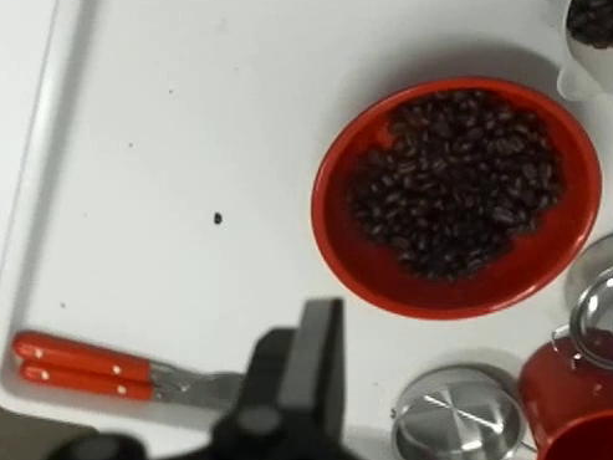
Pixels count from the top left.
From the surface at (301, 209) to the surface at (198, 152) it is 7.2 centimetres.
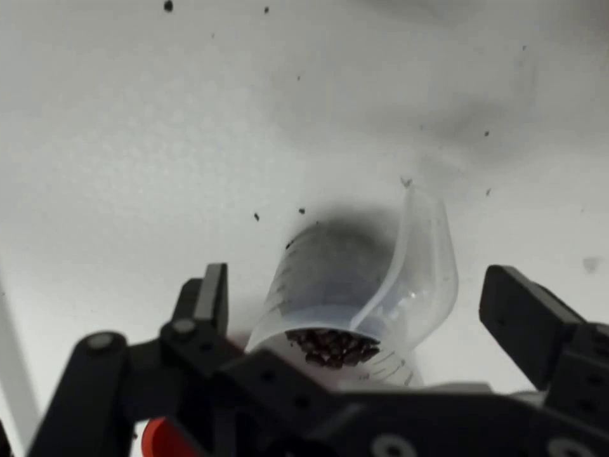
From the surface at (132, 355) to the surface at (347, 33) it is 16.9 centimetres.
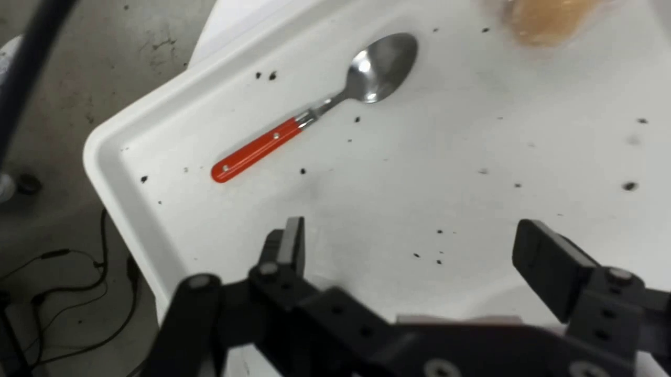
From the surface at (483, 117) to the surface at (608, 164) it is 9.7 centimetres.
